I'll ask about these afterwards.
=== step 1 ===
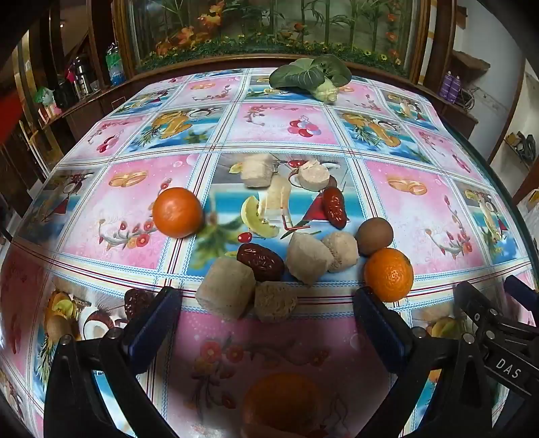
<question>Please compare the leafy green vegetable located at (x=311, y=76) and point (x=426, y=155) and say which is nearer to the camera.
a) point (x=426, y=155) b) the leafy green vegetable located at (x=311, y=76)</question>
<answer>a) point (x=426, y=155)</answer>
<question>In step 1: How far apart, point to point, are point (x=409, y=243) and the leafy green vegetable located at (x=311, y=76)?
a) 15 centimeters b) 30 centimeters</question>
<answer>b) 30 centimeters</answer>
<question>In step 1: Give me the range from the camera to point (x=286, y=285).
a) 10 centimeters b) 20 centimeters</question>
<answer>a) 10 centimeters</answer>
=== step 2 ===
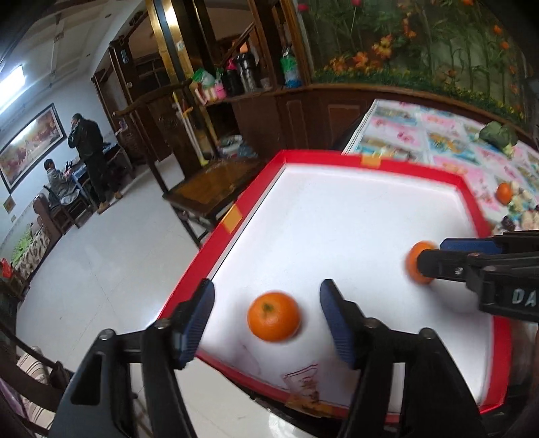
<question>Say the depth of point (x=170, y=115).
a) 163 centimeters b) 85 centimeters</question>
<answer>b) 85 centimeters</answer>
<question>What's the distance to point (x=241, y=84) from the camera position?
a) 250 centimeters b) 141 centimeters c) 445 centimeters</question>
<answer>b) 141 centimeters</answer>
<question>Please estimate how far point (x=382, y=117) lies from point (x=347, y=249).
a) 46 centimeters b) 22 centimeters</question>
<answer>a) 46 centimeters</answer>
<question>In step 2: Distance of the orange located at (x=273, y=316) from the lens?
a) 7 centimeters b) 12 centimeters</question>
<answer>b) 12 centimeters</answer>
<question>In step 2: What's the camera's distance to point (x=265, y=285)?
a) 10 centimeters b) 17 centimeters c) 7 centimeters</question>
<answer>b) 17 centimeters</answer>
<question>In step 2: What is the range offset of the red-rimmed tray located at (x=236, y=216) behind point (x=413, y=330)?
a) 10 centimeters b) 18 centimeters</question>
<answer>a) 10 centimeters</answer>
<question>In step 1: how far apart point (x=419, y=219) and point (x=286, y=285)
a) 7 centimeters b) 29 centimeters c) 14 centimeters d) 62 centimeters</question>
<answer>c) 14 centimeters</answer>
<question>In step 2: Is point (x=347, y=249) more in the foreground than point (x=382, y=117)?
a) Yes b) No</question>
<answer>a) Yes</answer>
